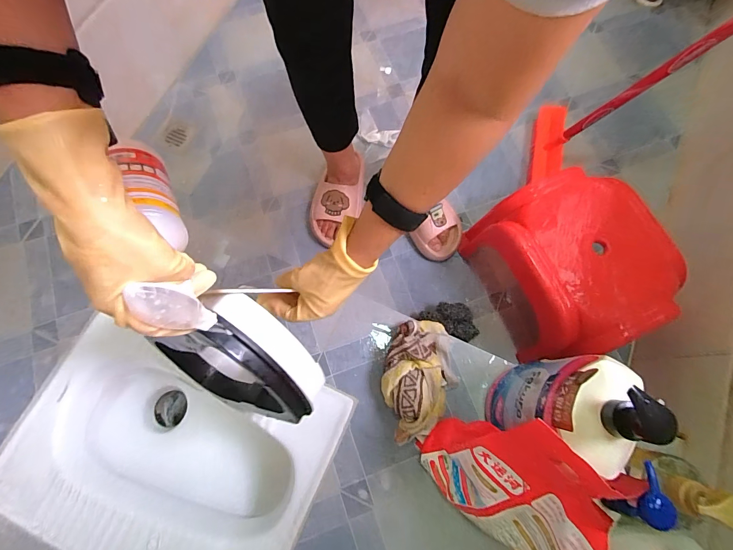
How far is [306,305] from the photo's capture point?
0.423m

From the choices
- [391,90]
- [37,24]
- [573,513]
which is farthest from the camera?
[391,90]

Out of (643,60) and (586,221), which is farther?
(643,60)

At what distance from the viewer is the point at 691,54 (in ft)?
1.986

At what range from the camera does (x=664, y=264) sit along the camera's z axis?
1.951ft

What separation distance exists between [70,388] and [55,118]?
0.581 metres

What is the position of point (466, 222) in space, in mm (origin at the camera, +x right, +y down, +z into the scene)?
(248, -130, 873)

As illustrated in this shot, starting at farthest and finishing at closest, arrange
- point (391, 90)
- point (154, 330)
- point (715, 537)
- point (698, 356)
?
1. point (391, 90)
2. point (698, 356)
3. point (715, 537)
4. point (154, 330)

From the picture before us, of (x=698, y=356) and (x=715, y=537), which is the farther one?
(x=698, y=356)

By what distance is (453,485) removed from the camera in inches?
19.79

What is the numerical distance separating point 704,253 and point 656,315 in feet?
0.773

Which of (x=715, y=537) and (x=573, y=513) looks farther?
(x=715, y=537)

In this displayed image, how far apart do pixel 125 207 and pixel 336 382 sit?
43.5 centimetres

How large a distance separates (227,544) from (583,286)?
72.4cm

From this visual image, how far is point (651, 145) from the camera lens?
3.077 feet

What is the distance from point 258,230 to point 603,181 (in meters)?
0.757

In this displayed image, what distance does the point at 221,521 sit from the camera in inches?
22.59

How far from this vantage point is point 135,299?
27.2cm

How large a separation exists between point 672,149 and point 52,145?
1.236 meters

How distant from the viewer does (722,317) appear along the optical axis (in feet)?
1.998

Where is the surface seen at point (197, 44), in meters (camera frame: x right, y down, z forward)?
(-0.503, -0.685, 1.045)

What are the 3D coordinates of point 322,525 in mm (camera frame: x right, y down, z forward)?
(-69, 393, 553)

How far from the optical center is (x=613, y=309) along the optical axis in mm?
599
